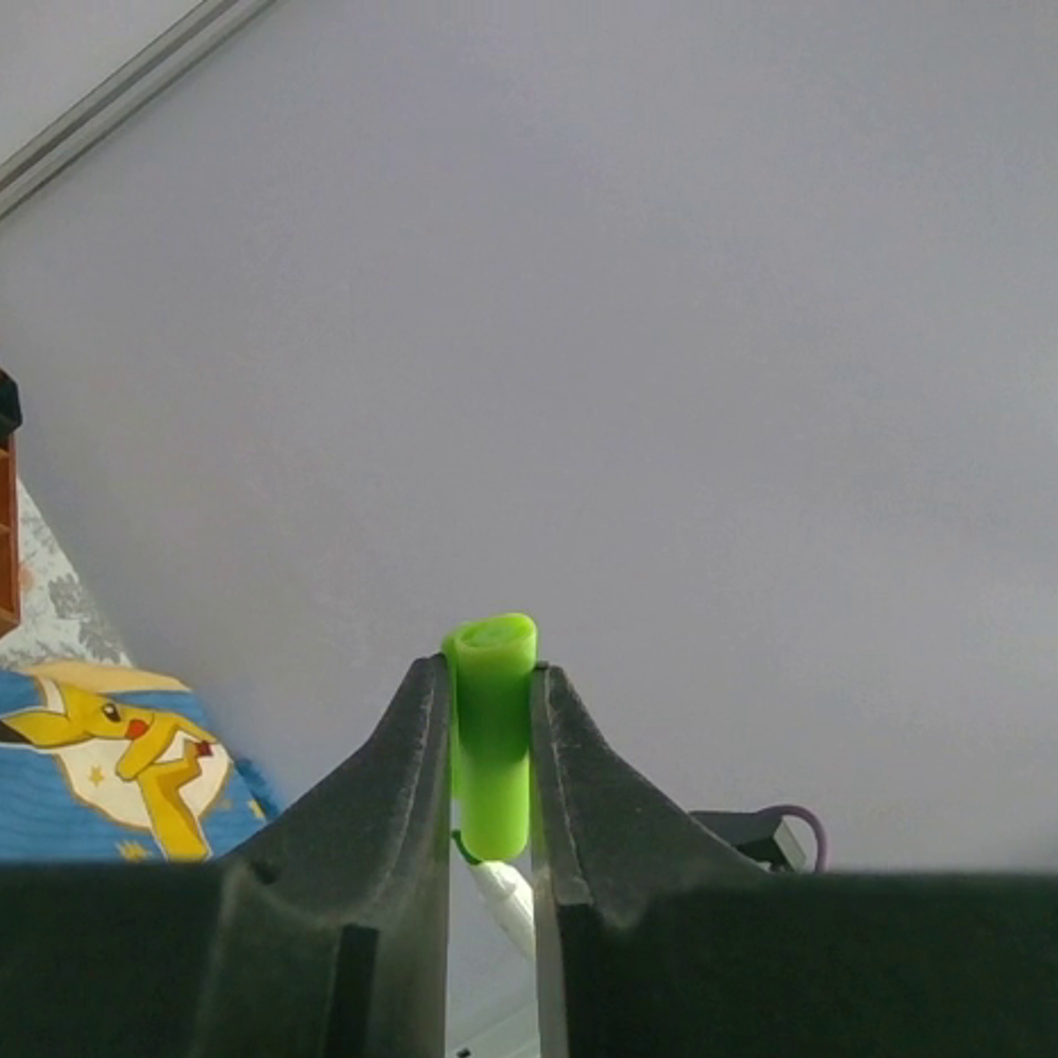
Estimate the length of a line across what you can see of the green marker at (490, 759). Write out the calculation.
Actual span ≈ 3.2 cm
Endpoints: (490, 618), (490, 859)
Apparent span = 859 − 618 = 241 px
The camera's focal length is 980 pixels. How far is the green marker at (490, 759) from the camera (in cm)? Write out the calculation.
Depth = focal length × actual span / apparent span = 980 × 3.2 / 241 = 13.0 cm
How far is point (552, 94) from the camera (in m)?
0.823
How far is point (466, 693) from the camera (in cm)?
13.2
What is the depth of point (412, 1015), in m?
0.074
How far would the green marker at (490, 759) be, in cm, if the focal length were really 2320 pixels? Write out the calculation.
Depth = focal length × actual span / apparent span = 2320 × 3.2 / 241 = 30.8 cm
